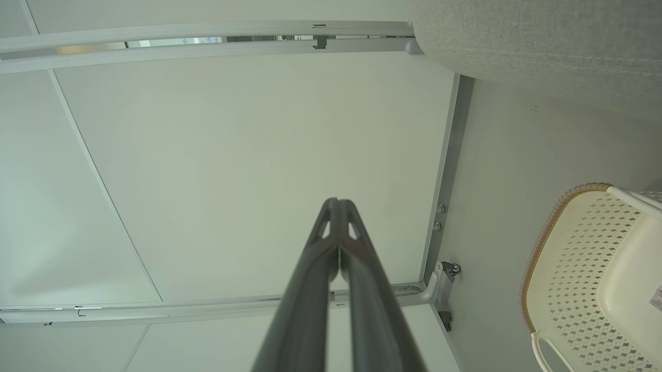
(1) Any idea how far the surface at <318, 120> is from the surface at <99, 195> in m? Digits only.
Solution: 0.813
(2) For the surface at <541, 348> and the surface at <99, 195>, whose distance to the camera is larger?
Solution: surface at <99, 195>
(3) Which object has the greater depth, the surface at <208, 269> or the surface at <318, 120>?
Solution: surface at <208, 269>
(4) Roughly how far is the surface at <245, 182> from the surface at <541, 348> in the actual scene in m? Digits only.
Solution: 0.857
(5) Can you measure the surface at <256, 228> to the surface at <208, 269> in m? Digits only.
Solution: 0.303
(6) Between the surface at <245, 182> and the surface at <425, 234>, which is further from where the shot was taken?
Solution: surface at <425, 234>
